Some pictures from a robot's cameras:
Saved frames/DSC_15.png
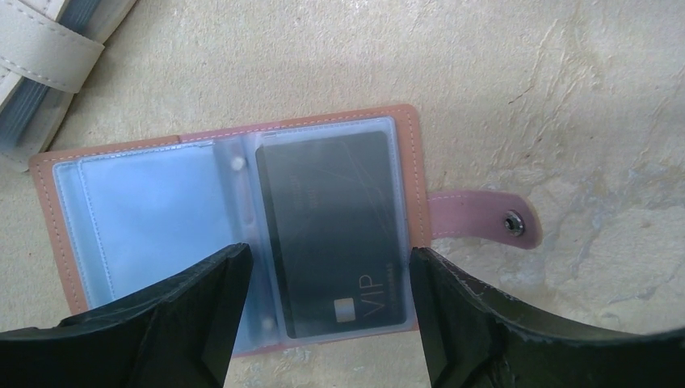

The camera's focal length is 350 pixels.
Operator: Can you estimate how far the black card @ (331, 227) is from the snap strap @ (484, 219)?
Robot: About 72 mm.
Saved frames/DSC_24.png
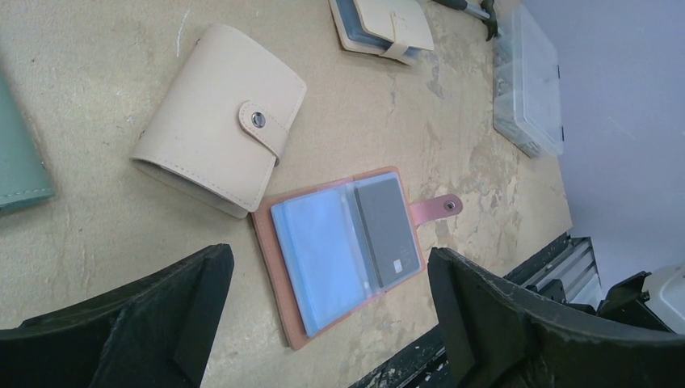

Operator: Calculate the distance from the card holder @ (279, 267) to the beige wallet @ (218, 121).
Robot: About 101 mm.
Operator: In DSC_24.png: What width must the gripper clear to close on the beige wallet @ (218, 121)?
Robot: Somewhere near 74 mm.
